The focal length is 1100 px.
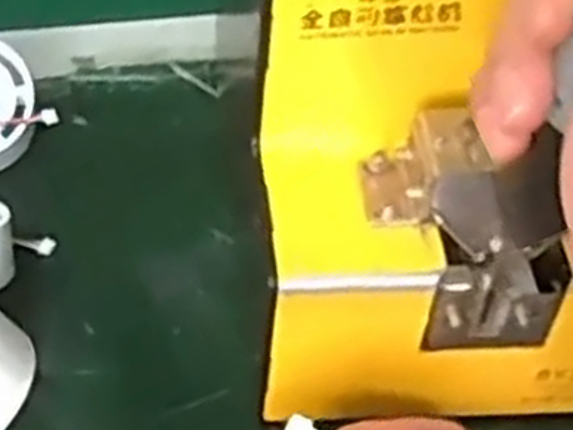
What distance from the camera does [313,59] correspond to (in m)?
0.33

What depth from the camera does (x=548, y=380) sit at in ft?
1.20

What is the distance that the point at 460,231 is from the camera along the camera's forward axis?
1.075 feet

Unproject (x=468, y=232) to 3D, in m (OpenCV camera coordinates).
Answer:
(0.051, 0.005, 0.328)

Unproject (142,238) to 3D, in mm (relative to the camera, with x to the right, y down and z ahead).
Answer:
(-56, 9, 423)

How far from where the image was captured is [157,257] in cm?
41.7

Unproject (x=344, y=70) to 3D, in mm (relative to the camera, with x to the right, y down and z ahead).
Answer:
(16, -42, 329)

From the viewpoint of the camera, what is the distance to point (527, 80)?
0.847ft

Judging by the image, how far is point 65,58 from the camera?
49.8 centimetres

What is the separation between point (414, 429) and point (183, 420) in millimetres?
78

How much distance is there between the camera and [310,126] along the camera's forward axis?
1.120ft

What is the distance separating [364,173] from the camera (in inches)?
13.53

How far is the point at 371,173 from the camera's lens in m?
0.34
